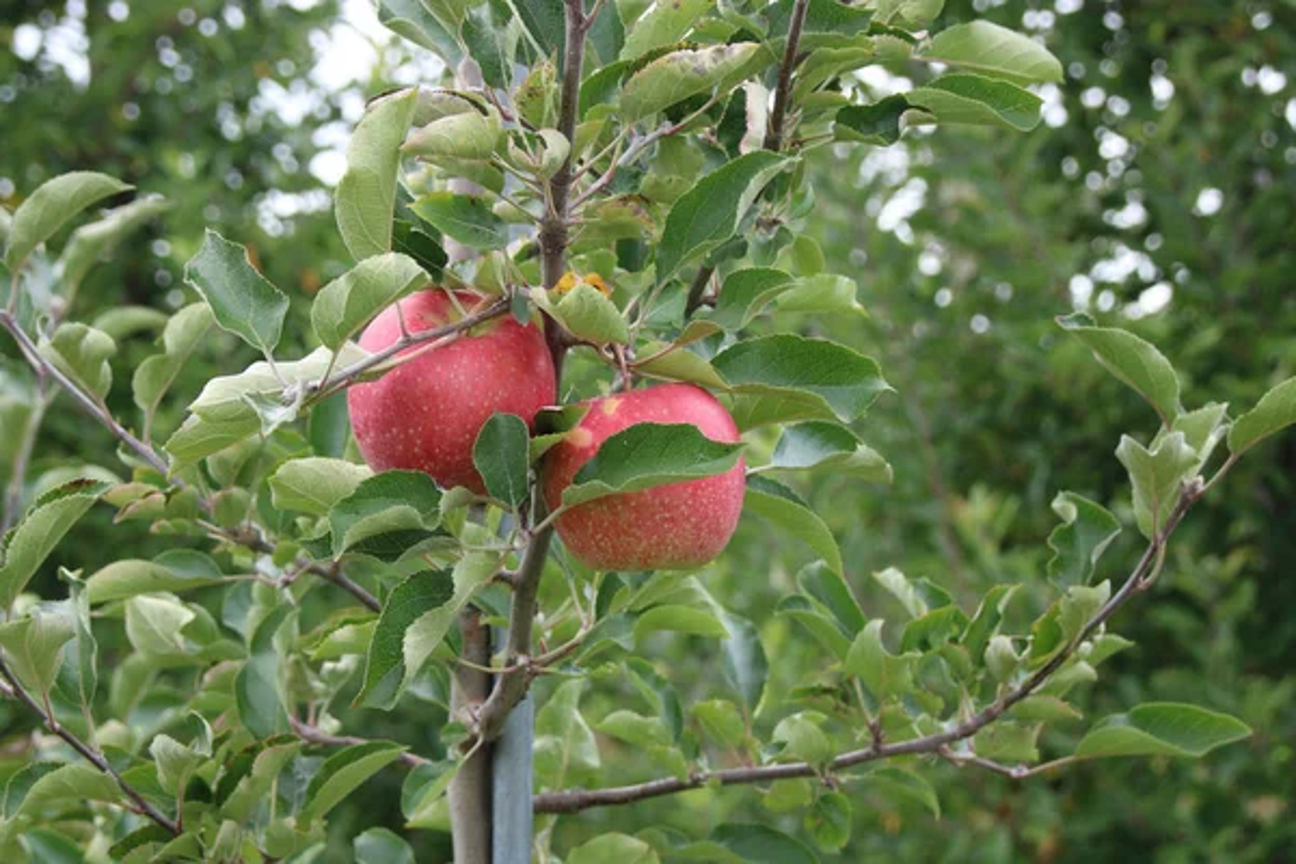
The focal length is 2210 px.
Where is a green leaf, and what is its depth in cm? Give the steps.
Location: (804, 374)
Opposite edges: (716, 355), (888, 389)
Span in pixels = √((888 - 716)² + (389 - 355)²) = 175 px
Real span ≈ 6.6 cm
Depth = focal length · real span / span in pixels = 2210 · 6.6 / 175 = 83.3 cm
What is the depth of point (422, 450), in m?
0.806
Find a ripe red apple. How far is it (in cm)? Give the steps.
Location: (448, 387)
Opposite edges: (361, 448), (536, 327)
Span in pixels = √((536 - 361)² + (448 - 327)²) = 213 px
Real span ≈ 7.7 cm
Depth = focal length · real span / span in pixels = 2210 · 7.7 / 213 = 79.9 cm
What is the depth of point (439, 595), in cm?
80.0
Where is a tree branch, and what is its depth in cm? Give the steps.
Location: (903, 746)
Opposite edges: (541, 811), (1202, 487)
Span in pixels = √((1202 - 541)² + (811 - 487)²) = 736 px
Real span ≈ 32.8 cm
Depth = focal length · real span / span in pixels = 2210 · 32.8 / 736 = 98.5 cm
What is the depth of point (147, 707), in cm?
122.1
